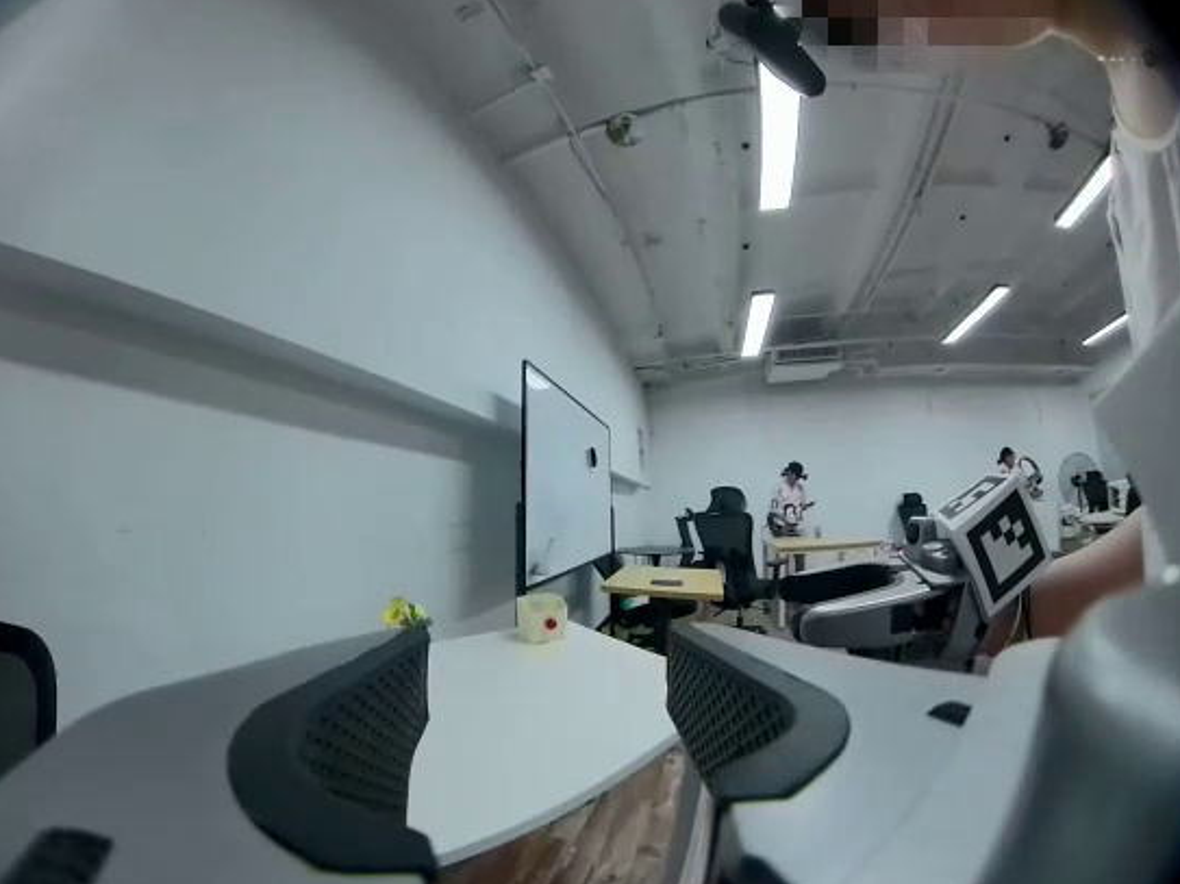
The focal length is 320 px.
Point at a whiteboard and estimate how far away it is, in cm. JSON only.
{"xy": [566, 446], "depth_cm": 163.2}
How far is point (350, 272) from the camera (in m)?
0.758
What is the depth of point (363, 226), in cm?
78.5
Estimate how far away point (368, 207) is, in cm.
79.2
